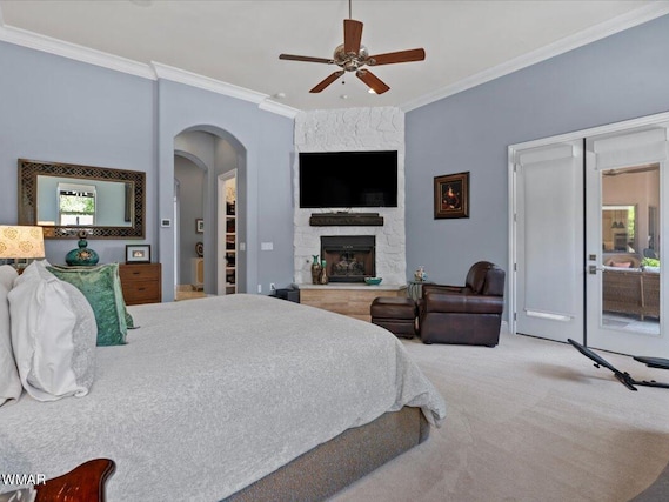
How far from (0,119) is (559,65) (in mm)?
5872

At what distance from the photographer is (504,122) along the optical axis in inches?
179

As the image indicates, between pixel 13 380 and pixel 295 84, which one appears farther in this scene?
pixel 295 84

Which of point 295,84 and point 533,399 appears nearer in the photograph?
point 533,399

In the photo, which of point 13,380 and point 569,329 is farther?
point 569,329

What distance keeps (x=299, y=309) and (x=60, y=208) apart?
10.7ft

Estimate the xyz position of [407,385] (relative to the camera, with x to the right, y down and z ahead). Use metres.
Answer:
(0.37, 0.68, 1.82)

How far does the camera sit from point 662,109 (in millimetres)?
3333

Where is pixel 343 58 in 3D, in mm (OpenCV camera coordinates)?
(78, -1644, 3061)

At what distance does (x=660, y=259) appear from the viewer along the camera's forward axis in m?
3.39

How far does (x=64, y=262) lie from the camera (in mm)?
3907

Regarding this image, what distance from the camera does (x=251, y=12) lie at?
3.35 m

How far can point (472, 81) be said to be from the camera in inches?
188

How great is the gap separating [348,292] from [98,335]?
3.99 meters

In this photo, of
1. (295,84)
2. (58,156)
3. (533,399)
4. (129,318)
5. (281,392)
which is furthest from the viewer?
(295,84)

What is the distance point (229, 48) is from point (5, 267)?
10.9 feet

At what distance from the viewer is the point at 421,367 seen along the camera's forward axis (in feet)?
10.4

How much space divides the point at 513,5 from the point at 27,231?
15.3ft

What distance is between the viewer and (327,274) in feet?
19.5

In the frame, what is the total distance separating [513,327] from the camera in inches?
177

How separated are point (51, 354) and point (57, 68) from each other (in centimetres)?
416

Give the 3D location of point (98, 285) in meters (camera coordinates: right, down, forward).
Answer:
(-1.12, 0.16, 1.67)

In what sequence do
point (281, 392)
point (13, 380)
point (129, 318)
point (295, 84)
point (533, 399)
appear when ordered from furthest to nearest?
point (295, 84) > point (533, 399) > point (129, 318) > point (281, 392) > point (13, 380)
